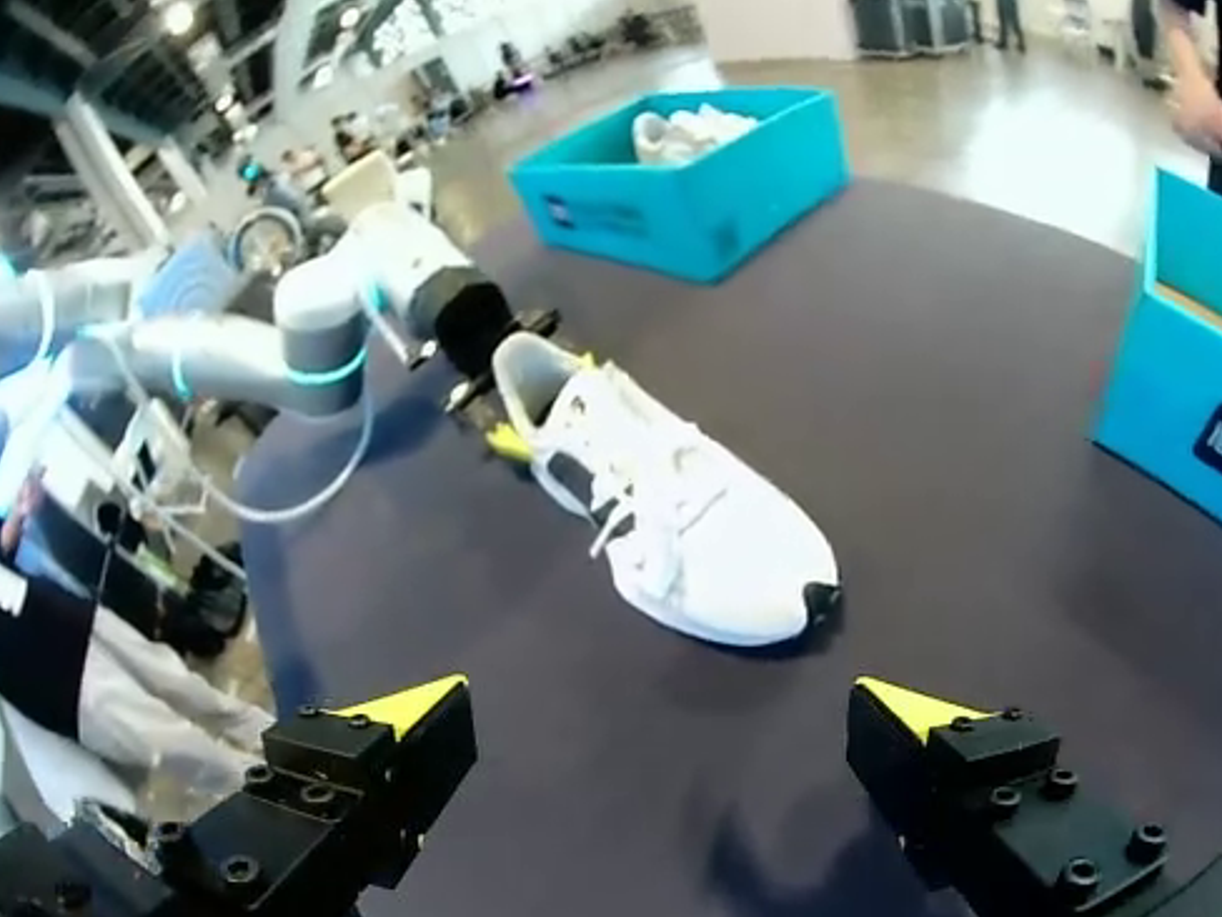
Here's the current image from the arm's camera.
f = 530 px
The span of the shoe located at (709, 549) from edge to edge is 0.097 m.
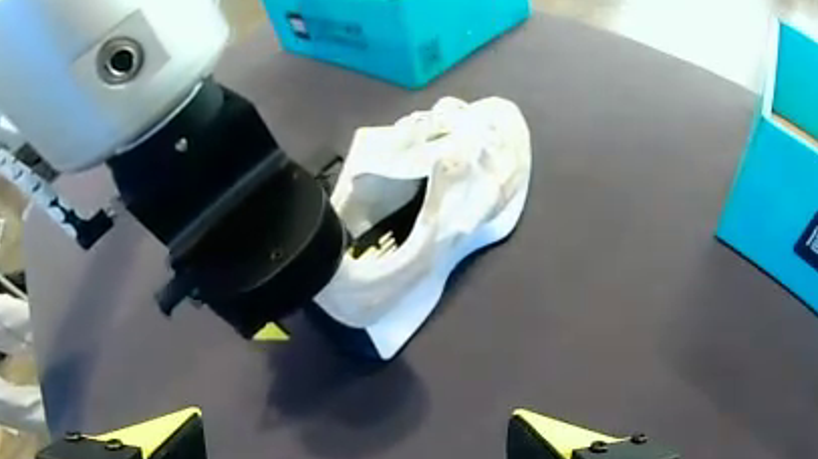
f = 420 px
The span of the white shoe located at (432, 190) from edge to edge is 0.128 m.
